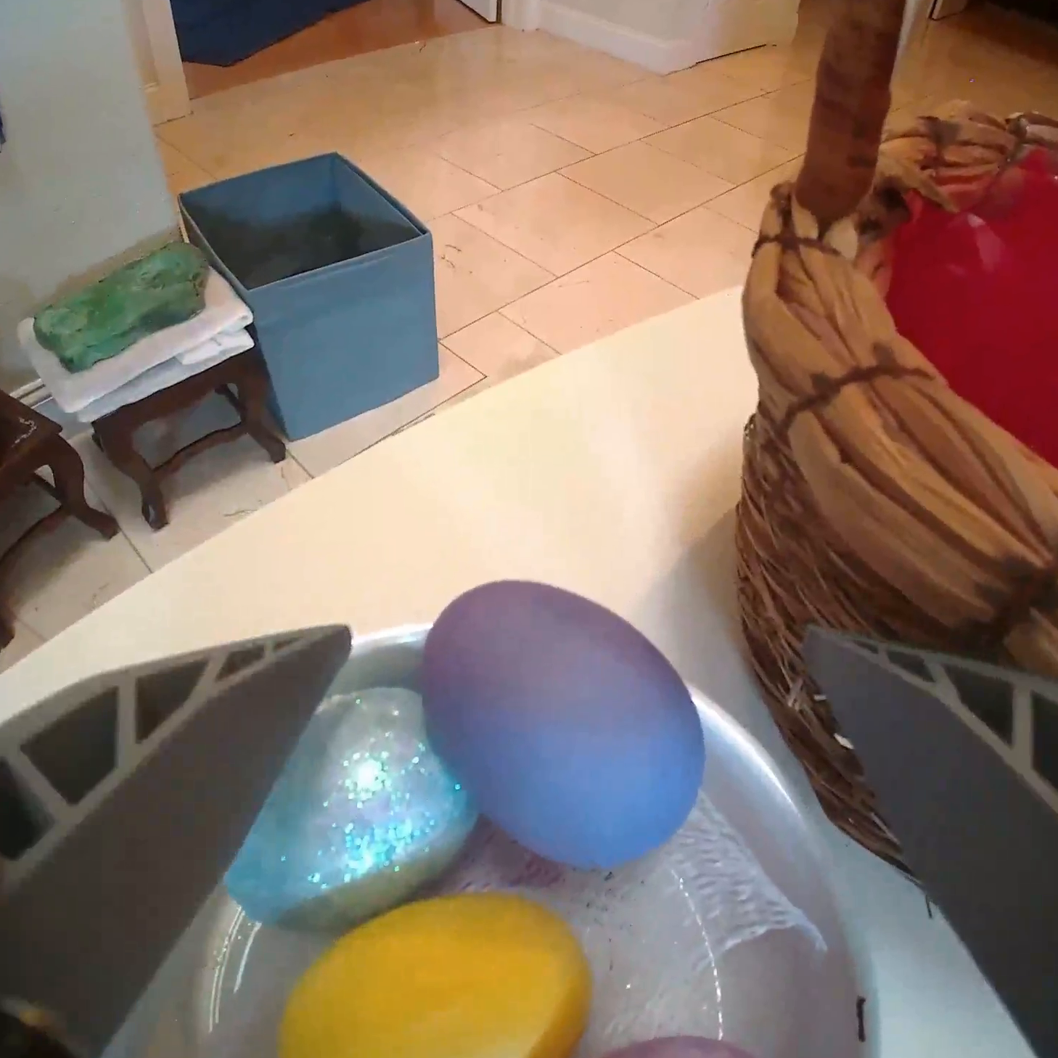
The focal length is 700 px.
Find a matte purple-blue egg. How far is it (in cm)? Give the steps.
Pixel: (558, 724)
Endpoints: (432, 624), (685, 819)
Apparent size = sqrt((685 - 432)^2 + (819 - 624)^2) = 319 px
Actual size: about 5.2 cm
Distance from the camera = focal length * actual size / apparent size = 700 * 5.2 / 319 = 11.4 cm
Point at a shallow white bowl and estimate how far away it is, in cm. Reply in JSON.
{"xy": [827, 977], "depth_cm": 10.9}
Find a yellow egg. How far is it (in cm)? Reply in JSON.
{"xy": [437, 1021], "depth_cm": 9.5}
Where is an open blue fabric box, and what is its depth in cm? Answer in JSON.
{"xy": [316, 296], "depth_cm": 108.1}
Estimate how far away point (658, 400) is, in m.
0.27
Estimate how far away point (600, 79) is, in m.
2.69
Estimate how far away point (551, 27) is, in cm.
302.5
